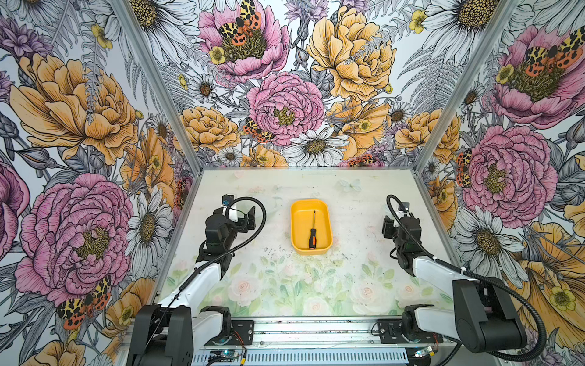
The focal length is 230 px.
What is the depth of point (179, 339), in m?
0.412
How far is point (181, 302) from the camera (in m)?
0.457
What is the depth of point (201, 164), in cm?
126.0
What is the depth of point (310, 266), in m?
0.900
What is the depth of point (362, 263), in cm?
91.0
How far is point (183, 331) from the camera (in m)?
0.416
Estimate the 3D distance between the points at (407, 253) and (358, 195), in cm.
47.7
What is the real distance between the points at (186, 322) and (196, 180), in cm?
95.2
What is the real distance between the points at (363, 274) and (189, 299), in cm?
63.0
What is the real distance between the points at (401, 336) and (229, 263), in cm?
59.3
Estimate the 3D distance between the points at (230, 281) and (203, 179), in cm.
56.4
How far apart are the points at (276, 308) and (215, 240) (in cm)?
34.9
